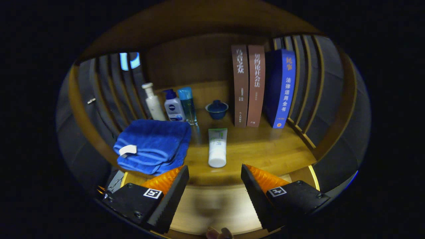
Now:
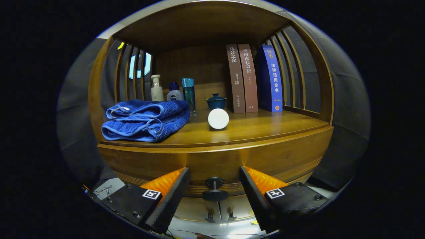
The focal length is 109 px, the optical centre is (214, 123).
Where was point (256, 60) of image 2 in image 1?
[268, 63]
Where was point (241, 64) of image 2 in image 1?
[249, 75]
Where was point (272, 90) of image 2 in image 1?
[279, 108]
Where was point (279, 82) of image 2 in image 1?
[289, 99]
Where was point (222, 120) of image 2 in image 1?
[221, 162]
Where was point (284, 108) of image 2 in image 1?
[286, 123]
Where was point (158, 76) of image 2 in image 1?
[150, 85]
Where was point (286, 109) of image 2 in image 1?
[288, 125]
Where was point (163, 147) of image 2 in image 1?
hidden
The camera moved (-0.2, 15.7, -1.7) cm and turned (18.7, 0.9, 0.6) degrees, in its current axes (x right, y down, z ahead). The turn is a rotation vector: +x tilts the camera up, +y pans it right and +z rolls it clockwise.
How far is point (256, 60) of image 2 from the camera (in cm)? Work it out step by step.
Match in image 1: (268, 63)
Lens distortion: too large to triangulate
Depth by eye ≈ 35.1 cm
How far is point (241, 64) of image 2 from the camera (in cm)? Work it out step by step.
Match in image 1: (249, 75)
Lens distortion: too large to triangulate
Depth by eye ≈ 28.6 cm
